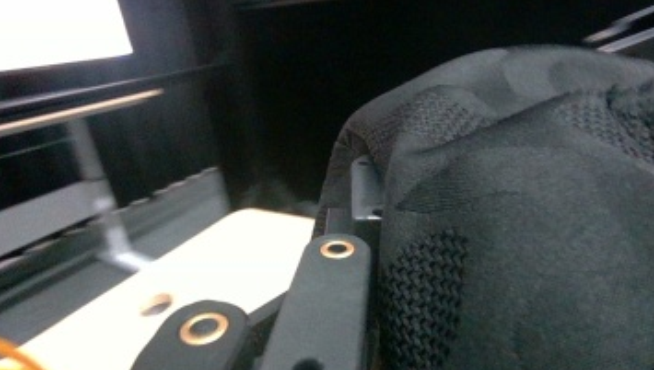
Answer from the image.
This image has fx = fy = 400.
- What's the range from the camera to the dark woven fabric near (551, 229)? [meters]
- 0.06 m
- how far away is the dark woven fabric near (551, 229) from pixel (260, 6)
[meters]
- 1.33 m
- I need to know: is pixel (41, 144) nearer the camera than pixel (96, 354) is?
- No
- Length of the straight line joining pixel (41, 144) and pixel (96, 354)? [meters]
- 1.80 m
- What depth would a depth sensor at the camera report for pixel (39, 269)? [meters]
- 1.88 m
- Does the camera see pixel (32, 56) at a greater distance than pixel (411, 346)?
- Yes
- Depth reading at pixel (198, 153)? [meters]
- 2.62 m
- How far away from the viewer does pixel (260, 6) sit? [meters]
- 1.24 m
